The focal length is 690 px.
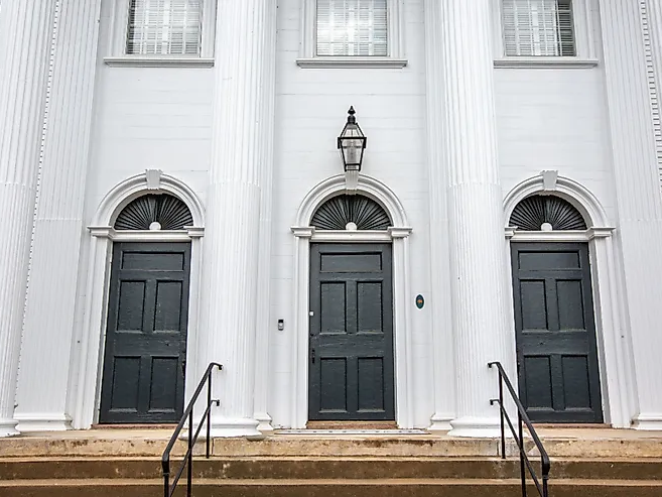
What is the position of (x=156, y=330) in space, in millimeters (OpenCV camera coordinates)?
(-2456, 1151, 9768)

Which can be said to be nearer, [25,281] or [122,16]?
[25,281]

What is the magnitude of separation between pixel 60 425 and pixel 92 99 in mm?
4654

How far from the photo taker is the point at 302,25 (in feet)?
34.5

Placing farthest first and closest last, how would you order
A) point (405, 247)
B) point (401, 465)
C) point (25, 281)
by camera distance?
point (405, 247)
point (25, 281)
point (401, 465)

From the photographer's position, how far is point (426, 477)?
21.3 feet

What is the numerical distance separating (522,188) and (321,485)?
18.2ft

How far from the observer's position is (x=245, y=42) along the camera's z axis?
8.77 metres

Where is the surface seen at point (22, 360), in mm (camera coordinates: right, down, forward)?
(-4143, 1504, 9362)

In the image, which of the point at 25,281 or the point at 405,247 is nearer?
the point at 25,281

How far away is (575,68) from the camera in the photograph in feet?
34.0

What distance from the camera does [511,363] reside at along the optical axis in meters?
8.42

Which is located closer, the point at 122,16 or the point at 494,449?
the point at 494,449

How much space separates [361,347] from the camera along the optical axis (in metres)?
9.69

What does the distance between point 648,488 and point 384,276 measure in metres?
4.68

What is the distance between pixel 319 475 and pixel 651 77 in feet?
25.4

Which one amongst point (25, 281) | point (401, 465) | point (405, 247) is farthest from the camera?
point (405, 247)

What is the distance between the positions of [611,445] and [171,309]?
5998mm

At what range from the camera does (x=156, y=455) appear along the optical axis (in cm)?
689

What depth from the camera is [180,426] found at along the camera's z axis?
569cm

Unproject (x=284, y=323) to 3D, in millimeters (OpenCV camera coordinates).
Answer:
(-645, 1041, 9616)

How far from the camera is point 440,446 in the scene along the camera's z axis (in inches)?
274

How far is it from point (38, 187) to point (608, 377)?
27.7ft
